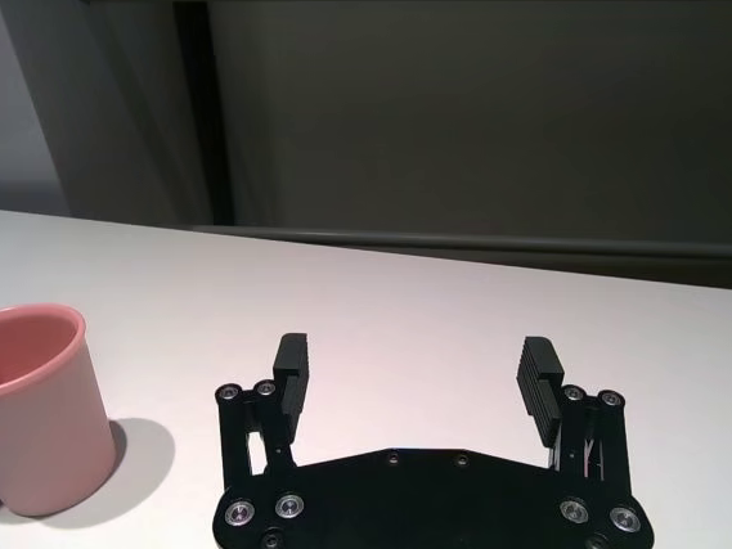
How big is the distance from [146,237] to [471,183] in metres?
0.587

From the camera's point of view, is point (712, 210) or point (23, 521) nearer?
point (23, 521)

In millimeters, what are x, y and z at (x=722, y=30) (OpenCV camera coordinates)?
(534, -366, 746)

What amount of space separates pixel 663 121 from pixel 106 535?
923 mm

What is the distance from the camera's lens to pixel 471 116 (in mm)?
854

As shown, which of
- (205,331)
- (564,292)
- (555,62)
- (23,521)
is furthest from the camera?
(555,62)

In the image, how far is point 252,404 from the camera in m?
0.143

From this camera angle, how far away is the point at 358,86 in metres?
0.856

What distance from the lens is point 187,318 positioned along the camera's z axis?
385mm

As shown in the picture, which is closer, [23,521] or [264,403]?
[264,403]

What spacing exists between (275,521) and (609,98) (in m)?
0.887

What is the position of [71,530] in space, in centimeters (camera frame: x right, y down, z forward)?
(-13.6, 11.8, 23.2)

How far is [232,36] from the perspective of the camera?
86.0 centimetres

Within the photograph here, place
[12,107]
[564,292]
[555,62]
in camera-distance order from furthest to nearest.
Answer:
[555,62], [12,107], [564,292]

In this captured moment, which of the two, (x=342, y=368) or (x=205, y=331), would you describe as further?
(x=205, y=331)

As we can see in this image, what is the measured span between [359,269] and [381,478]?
339 millimetres

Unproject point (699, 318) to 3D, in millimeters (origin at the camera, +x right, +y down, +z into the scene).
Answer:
(252, 33, 372)

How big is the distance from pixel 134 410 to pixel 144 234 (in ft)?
0.869

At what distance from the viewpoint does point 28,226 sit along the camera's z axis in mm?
539

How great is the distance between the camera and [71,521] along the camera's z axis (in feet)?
0.775

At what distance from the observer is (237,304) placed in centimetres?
40.0

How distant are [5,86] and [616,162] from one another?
0.875 meters

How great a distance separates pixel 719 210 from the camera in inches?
34.65
